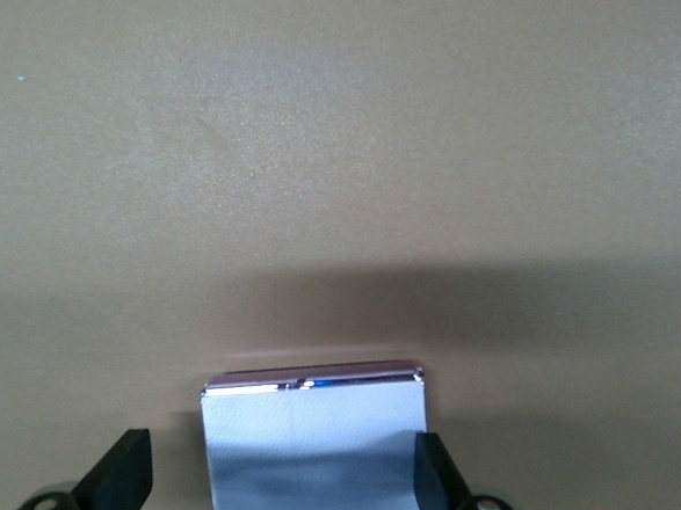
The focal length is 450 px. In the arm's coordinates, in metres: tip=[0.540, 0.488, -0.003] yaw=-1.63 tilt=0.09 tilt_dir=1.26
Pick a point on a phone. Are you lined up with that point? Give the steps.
Phone: pixel (310, 445)
Spot straight below the gripper: (287, 443)
Gap right in the image ≈ 0.010 m
Gap up in the image ≈ 0.006 m
Image right, in the arm's axes = (cos(yaw), sin(yaw)) = (cos(-1.63), sin(-1.63)) = (-0.059, -0.998)
Image up, in the arm's axes = (-sin(yaw), cos(yaw)) = (0.998, -0.059)
Move = gap right * image right + gap up * image up = 0.010 * (-0.059, -0.998) + 0.006 * (0.998, -0.059) = (0.005, -0.010) m
New position = tip + move = (0.540, 0.488) + (0.005, -0.010) = (0.545, 0.478) m
Distance to move = sqrt(0.005^2 + (-0.010)^2) = 0.011 m
Lined up (within 0.02 m)? 0.011 < 0.02, so yes
